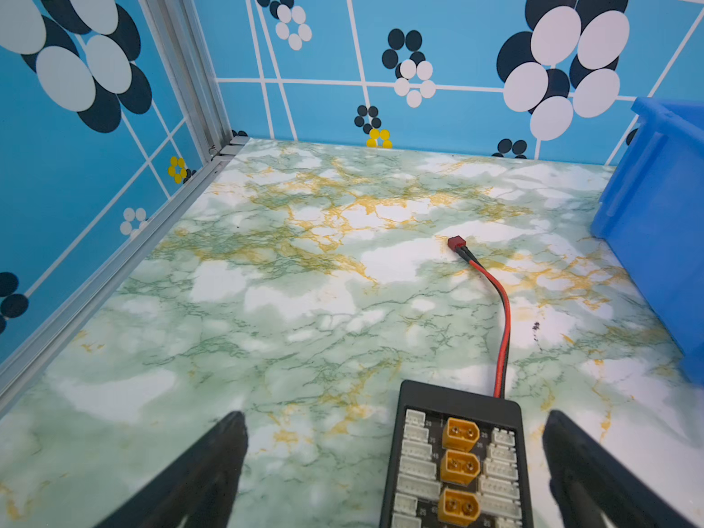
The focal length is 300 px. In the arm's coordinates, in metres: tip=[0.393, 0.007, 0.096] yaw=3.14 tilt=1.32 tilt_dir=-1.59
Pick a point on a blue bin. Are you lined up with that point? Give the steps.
Blue bin: at (701, 219)
Going straight down, the gripper lands at: (376, 504)
Gap right in the picture ≈ 0.213 m
Gap up in the picture ≈ 0.129 m
Picture right, in the arm's axes = (cos(yaw), sin(yaw)) = (cos(3.14), sin(3.14)) = (-1.000, 0.002)
Picture up, in the arm's axes = (-sin(yaw), cos(yaw)) = (-0.002, -1.000)
Move = gap right × picture right + gap up × picture up = 0.213 × (-1.000, 0.002) + 0.129 × (-0.002, -1.000) = (-0.213, -0.129) m
Target = tip + move = (0.393, 0.007) + (-0.213, -0.129) = (0.180, -0.122) m
Length of the move = √((-0.213)² + (-0.129)²) = 0.249 m
Lined up (within 0.02 m)? 0.249 ≥ 0.02, so no
